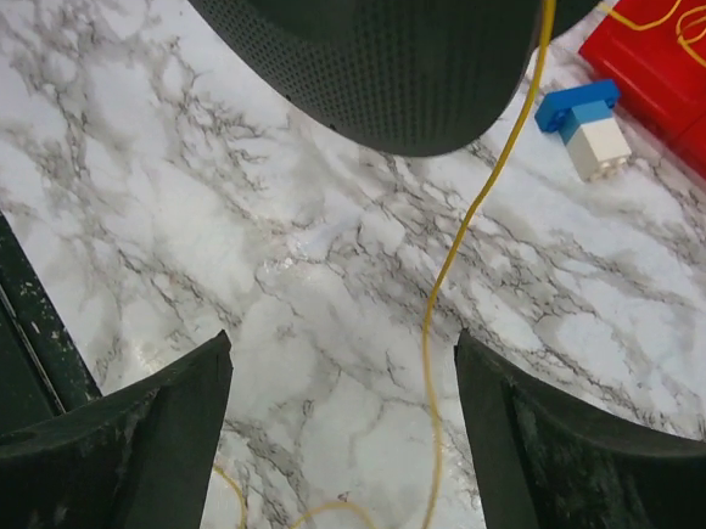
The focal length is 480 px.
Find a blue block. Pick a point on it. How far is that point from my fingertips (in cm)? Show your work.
Where the fingertips would meet: at (342, 349), depth: about 14.9 cm
Blue block: at (558, 103), depth: about 41.6 cm
Forward = object depth - fingertip depth = 41.6 - 14.9 = 26.7 cm
Right of the fingertips: about 17.8 cm
Down from the fingertips: about -17.9 cm
Total distance = sqrt(forward^2 + right^2 + down^2) = sqrt(26.7^2 + 17.8^2 + (-17.9)^2) = 36.7 cm
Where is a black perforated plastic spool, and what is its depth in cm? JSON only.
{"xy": [409, 73], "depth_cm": 15.1}
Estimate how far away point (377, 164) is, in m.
0.432
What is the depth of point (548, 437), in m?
0.080
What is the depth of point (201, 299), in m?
0.391
